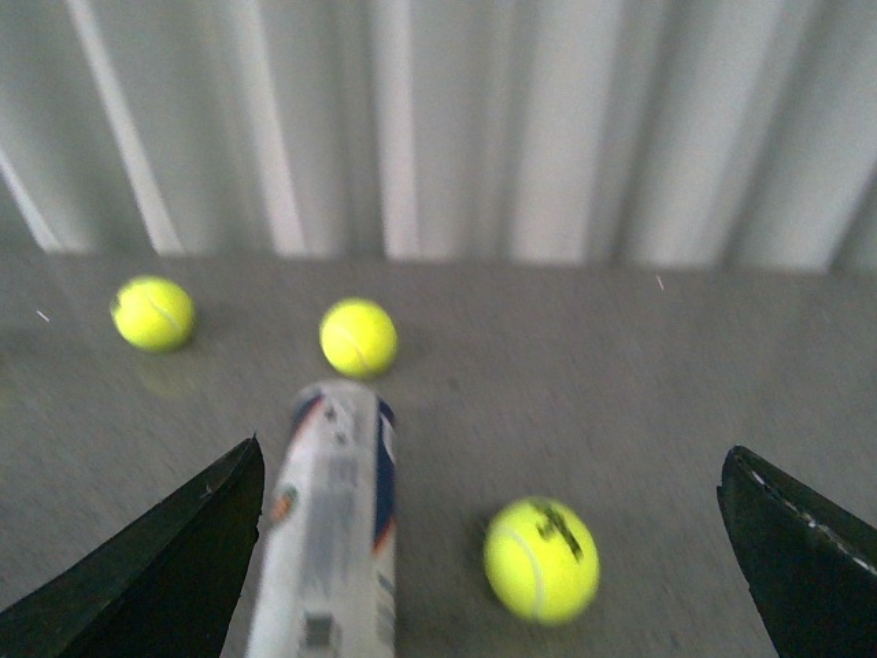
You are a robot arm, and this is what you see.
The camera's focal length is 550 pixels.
Please estimate the fingertips' distance from the tennis ball at (540, 551).
Answer: About 9.5 in straight-line.
